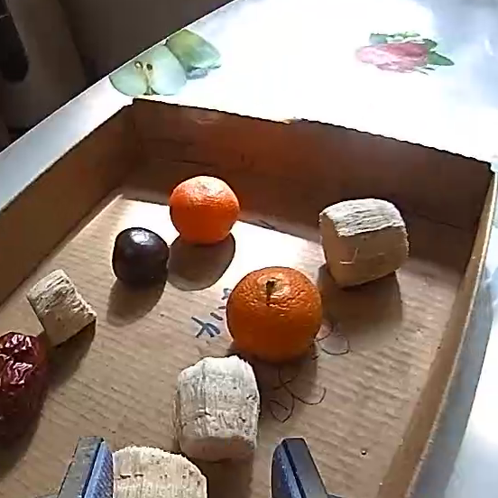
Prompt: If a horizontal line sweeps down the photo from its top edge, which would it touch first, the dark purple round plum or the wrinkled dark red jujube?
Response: The dark purple round plum

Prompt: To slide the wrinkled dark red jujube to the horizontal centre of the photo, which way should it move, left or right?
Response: Right

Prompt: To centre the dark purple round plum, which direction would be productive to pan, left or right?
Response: Left

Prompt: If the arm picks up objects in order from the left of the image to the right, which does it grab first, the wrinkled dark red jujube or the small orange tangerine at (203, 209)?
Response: The wrinkled dark red jujube

